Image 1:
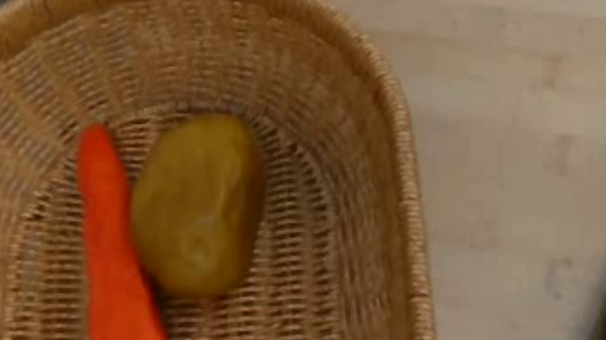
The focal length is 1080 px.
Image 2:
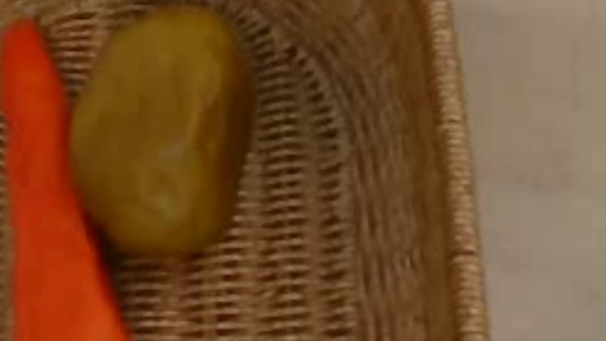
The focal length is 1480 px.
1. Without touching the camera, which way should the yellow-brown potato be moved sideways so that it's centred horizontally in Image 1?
right
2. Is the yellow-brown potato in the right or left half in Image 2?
left
